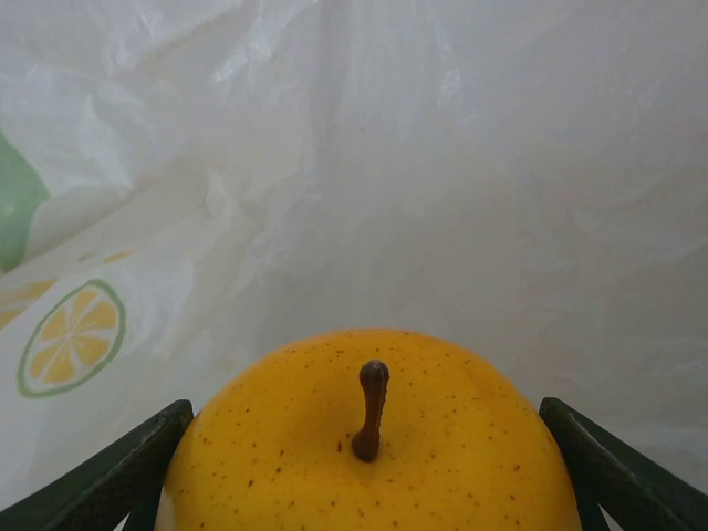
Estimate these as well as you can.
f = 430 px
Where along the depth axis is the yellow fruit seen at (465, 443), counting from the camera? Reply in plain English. 69 mm or so.
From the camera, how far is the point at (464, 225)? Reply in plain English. Looks like 198 mm.
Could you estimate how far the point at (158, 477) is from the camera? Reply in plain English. Roughly 77 mm from the viewpoint.
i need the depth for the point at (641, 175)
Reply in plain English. 143 mm from the camera.
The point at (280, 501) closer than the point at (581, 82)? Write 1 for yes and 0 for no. 1
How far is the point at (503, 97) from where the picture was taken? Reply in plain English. The depth is 202 mm.
